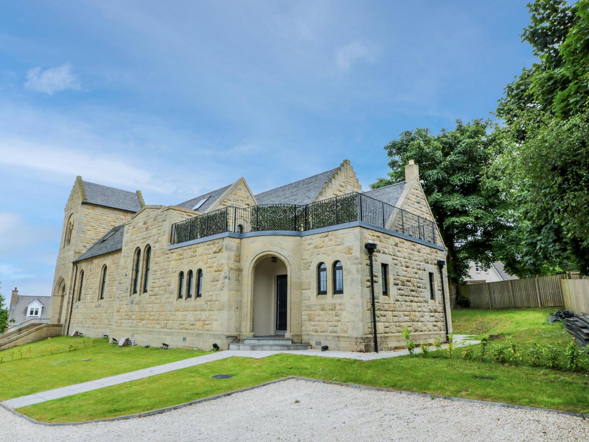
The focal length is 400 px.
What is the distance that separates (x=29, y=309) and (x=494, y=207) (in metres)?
58.8

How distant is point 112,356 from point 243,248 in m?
6.80

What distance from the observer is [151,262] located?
19469 millimetres

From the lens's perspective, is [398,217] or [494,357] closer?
[494,357]

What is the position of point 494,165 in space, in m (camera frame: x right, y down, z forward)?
(7.95, -2.22, 15.77)

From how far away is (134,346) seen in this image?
18.9m

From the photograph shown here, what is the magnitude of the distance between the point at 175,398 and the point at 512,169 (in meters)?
12.4

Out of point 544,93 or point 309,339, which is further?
point 309,339

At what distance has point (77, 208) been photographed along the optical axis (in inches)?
1300

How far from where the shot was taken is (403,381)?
860 cm

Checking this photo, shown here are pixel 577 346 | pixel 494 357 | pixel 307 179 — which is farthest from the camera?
pixel 307 179

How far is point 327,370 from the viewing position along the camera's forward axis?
10.2 m

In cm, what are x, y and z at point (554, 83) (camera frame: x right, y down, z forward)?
(709, -374, 1082)

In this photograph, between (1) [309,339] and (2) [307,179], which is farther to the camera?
(2) [307,179]

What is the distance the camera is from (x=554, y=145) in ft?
32.5

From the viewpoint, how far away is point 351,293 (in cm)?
1356

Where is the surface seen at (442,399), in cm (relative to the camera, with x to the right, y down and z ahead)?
(271, 328, 729)

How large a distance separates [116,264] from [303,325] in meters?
15.5

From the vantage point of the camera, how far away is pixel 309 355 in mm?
12375

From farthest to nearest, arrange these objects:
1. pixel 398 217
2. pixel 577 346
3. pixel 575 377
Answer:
pixel 398 217 > pixel 577 346 > pixel 575 377

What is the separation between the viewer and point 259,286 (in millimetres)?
17078

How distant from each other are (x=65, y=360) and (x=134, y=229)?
24.5 feet

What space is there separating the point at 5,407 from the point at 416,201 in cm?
1729
